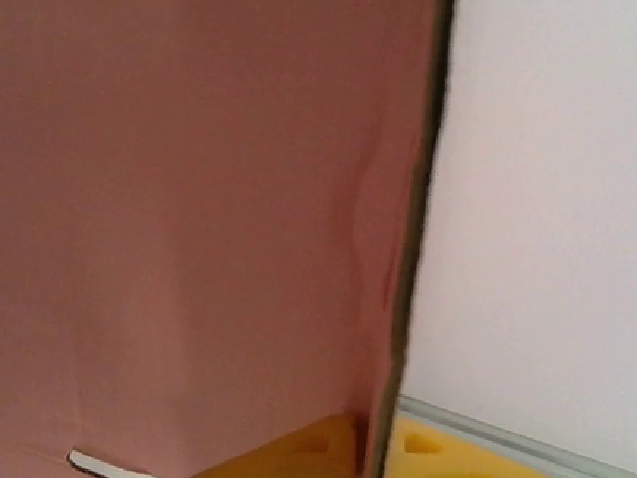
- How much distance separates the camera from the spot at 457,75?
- The camera sees the spot at 457,75 at a depth of 18.9 inches.
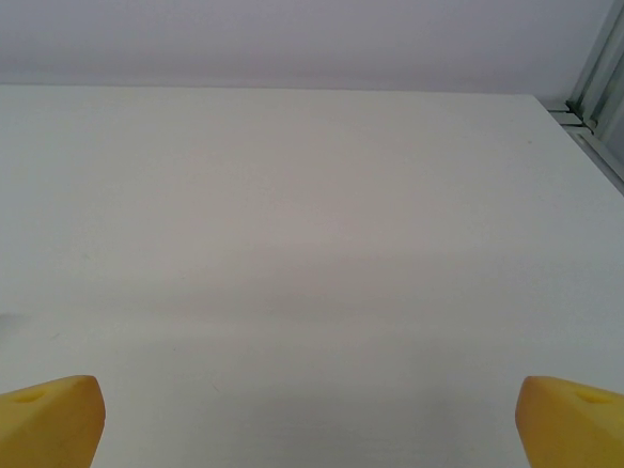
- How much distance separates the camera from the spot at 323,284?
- The camera sees the spot at 323,284 at a depth of 8.9 inches.
